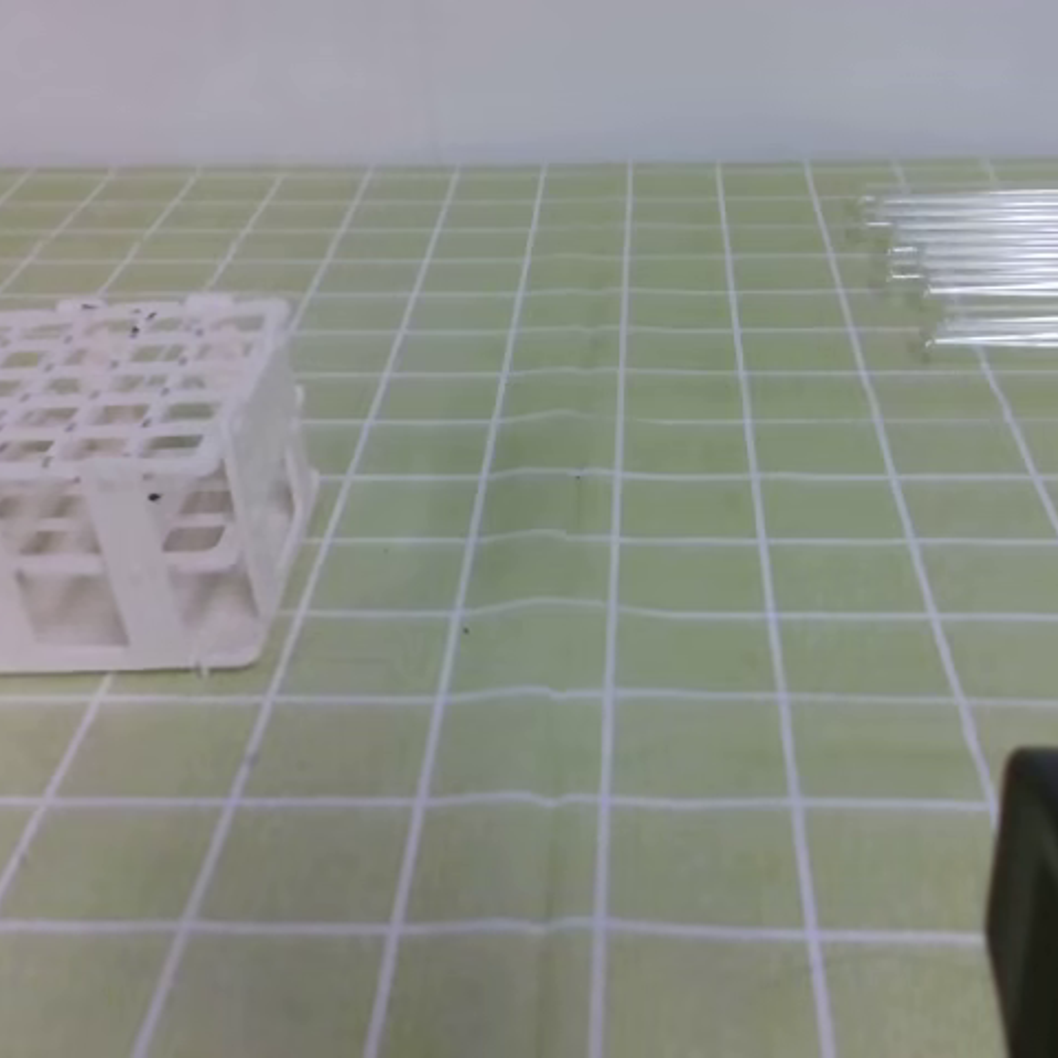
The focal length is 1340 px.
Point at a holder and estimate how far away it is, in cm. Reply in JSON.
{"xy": [84, 472], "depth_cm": 34.3}
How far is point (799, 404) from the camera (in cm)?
51.9
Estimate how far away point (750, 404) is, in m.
0.52
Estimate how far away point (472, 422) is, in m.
0.51
